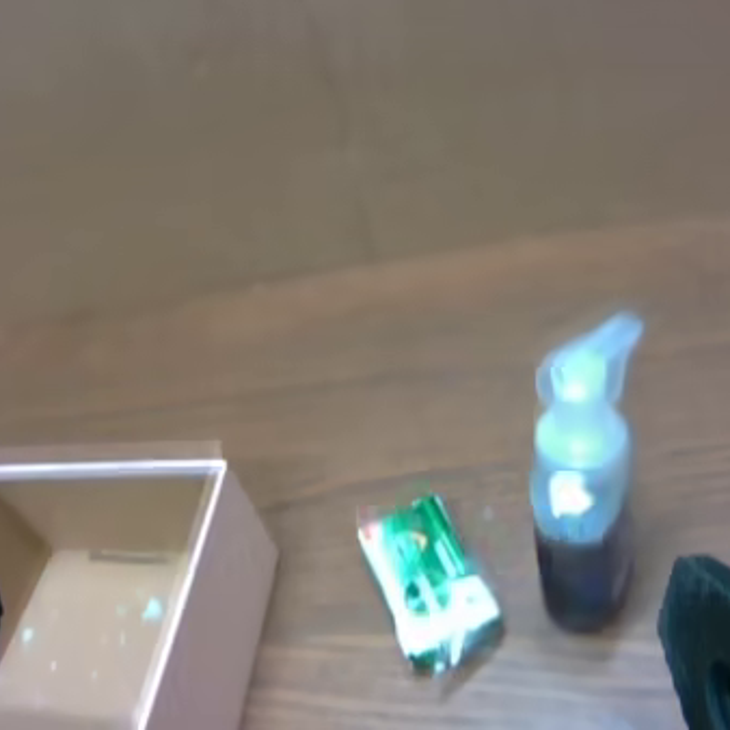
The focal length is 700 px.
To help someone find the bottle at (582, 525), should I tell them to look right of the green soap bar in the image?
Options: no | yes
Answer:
yes
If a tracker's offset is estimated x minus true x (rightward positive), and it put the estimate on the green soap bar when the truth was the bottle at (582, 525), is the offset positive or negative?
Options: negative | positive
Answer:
negative
